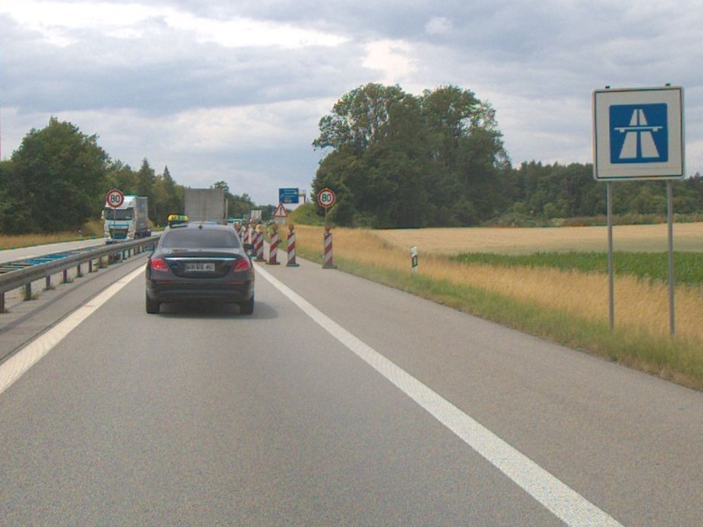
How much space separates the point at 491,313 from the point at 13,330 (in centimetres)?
808

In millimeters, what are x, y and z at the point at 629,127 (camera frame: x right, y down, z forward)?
(3953, -1864, 17878)

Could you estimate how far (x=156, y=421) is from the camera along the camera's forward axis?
907cm

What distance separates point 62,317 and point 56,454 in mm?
11337

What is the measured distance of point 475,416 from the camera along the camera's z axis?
31.8 feet

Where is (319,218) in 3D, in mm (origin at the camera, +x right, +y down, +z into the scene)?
(-1370, -1825, 51766)

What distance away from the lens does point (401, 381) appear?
465 inches

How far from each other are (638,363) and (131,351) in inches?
224

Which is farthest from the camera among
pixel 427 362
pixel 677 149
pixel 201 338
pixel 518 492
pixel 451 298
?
pixel 451 298

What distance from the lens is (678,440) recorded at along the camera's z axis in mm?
8844

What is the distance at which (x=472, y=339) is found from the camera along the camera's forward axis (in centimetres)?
1628

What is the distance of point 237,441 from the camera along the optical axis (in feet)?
27.6

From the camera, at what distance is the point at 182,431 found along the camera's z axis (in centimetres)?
883

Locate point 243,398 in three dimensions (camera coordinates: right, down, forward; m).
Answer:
(-0.93, 1.11, 10.43)

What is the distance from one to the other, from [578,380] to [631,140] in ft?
21.5

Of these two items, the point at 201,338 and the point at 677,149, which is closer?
the point at 201,338

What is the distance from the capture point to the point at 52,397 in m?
10.2

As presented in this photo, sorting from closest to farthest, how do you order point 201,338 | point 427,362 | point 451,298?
1. point 427,362
2. point 201,338
3. point 451,298

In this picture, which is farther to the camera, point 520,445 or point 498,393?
point 498,393

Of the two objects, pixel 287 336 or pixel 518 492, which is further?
pixel 287 336

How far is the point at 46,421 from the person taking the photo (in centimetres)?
900

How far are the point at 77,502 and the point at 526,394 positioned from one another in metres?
5.56

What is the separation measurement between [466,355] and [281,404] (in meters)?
4.44
